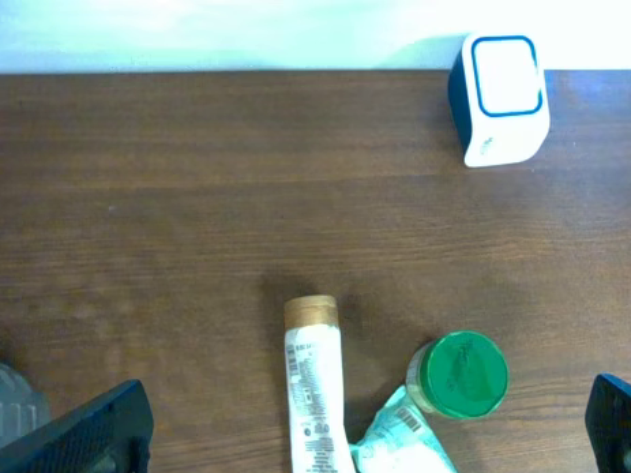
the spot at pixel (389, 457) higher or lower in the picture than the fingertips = Lower
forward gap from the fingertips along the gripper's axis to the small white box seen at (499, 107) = 0.404m
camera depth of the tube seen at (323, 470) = 0.347m
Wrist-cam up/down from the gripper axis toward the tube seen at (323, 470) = Down
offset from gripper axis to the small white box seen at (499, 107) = 0.130m right, 0.001m up
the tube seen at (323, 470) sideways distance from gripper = 0.039m left
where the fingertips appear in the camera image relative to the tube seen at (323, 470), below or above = Above
